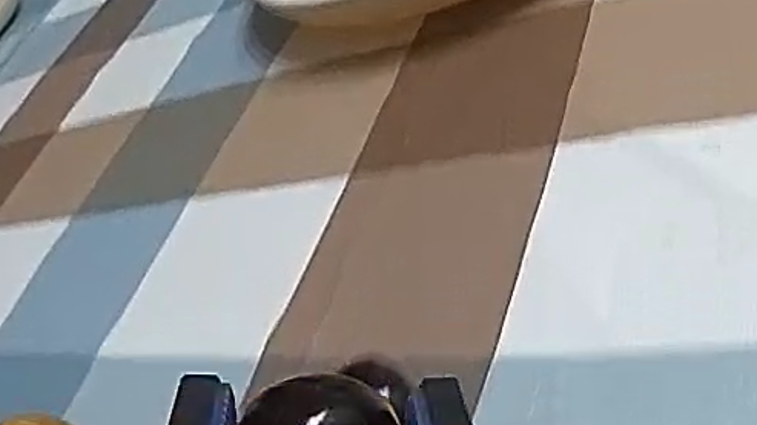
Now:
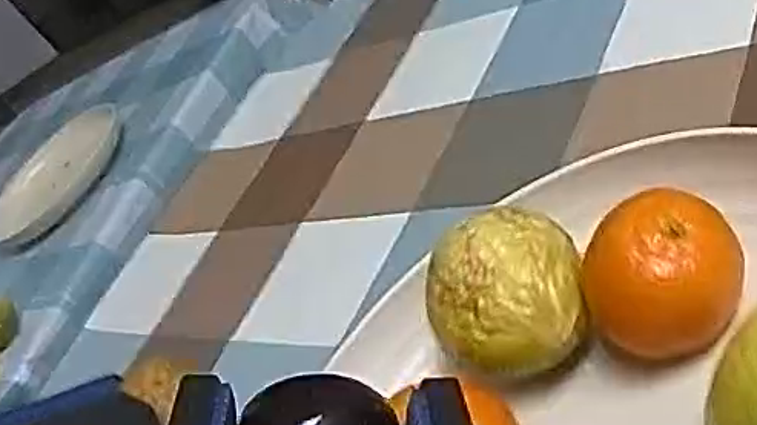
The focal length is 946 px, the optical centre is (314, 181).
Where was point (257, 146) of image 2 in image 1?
out of view
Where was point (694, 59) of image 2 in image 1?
out of view
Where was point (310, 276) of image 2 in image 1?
out of view
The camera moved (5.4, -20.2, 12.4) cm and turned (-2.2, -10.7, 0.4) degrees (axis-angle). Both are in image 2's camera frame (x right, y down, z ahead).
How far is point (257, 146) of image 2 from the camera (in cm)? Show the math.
Match in image 1: out of view, so can't triangulate
Depth by eye ≈ 51.5 cm
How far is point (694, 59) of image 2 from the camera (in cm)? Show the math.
Match in image 1: out of view, so can't triangulate
Depth by eye ≈ 32.3 cm
